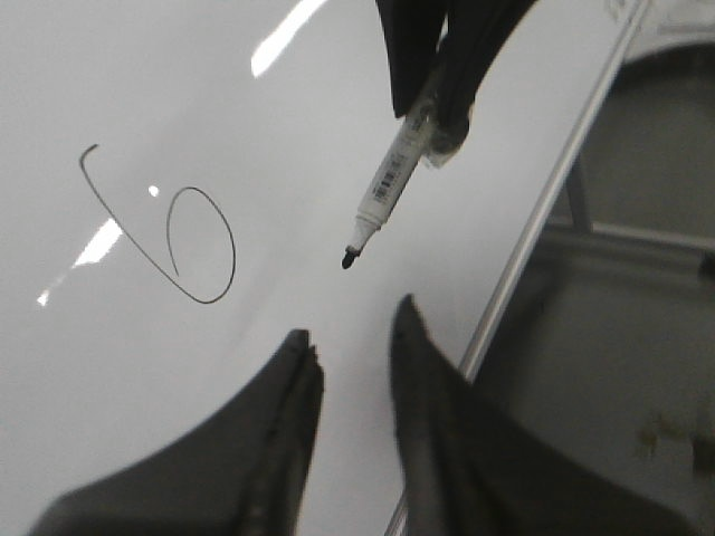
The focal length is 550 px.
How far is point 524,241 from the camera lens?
50.3 centimetres

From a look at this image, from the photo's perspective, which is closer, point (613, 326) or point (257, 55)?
point (257, 55)

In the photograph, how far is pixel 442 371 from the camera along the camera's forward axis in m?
0.097

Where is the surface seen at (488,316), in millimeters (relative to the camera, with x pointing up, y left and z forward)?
(-63, -112, 473)

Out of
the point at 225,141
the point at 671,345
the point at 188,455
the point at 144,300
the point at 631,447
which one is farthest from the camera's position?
the point at 671,345

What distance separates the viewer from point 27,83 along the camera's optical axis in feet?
1.120

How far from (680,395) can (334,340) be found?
2.961ft

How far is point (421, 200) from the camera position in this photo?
0.460 meters

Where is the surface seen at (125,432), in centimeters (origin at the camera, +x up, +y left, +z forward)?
(-11.5, 14.1, 33.5)

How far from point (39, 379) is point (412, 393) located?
0.985 feet

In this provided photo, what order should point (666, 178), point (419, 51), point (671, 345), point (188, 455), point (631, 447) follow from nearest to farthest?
point (188, 455) → point (419, 51) → point (631, 447) → point (671, 345) → point (666, 178)

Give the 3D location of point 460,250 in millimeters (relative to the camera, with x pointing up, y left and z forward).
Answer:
(-6, -88, 470)

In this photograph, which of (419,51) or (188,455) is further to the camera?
(419,51)

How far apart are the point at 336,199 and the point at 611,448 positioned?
87.1 centimetres

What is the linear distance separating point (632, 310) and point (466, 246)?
2.824ft

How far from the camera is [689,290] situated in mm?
1147

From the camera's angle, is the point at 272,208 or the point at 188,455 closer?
the point at 188,455

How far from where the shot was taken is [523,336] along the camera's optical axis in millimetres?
1234

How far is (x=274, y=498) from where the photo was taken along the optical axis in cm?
7.6

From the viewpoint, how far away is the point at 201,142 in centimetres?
38.5

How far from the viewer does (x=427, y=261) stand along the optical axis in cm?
45.3

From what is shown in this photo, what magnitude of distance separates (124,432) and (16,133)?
0.193 metres

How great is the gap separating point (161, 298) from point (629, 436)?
38.16 inches
